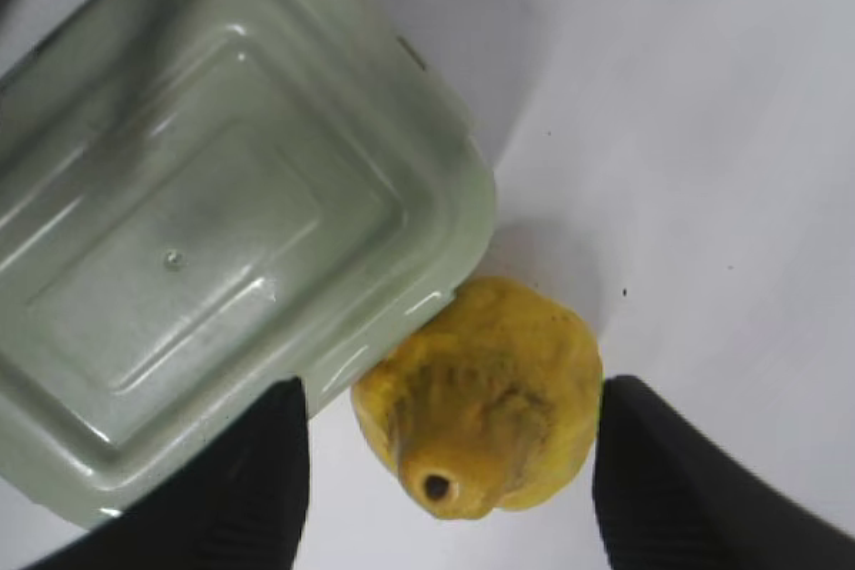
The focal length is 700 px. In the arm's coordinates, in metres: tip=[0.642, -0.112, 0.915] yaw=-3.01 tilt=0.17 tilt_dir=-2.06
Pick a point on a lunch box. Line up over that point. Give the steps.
Lunch box: pixel (216, 235)
Where the gripper would land: (421, 298)
Error right in the image ≈ -0.052 m
Error up in the image ≈ 0.019 m
Image right, in the arm's axes = (cos(yaw), sin(yaw)) = (cos(-3.01), sin(-3.01)) = (-0.991, -0.131)
Image up, in the arm's axes = (-sin(yaw), cos(yaw)) = (0.131, -0.991)
Move = error right × image right + error up × image up = -0.052 × (-0.991, -0.131) + 0.019 × (0.131, -0.991) = (0.054, -0.012) m
New position = tip + move = (0.642, -0.112) + (0.054, -0.012) = (0.696, -0.124) m
Distance to move = √(0.054² + (-0.012)²) = 0.055 m
Lined up before the move (within 0.02 m)? 0.055 ≥ 0.02, so no
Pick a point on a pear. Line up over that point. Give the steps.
Pear: pixel (486, 392)
Where the gripper would land: (421, 298)
Error right in the image ≈ 0.016 m
Error up in the image ≈ -0.023 m
Image right, in the arm's axes = (cos(yaw), sin(yaw)) = (cos(-3.01), sin(-3.01)) = (-0.991, -0.131)
Image up, in the arm's axes = (-sin(yaw), cos(yaw)) = (0.131, -0.991)
Move = error right × image right + error up × image up = 0.016 × (-0.991, -0.131) + (-0.023) × (0.131, -0.991) = (-0.019, 0.021) m
New position = tip + move = (0.642, -0.112) + (-0.019, 0.021) = (0.623, -0.091) m
Distance to move = √((-0.019)² + 0.021²) = 0.028 m
Lined up before the move (within 0.02 m)? 0.028 ≥ 0.02, so no
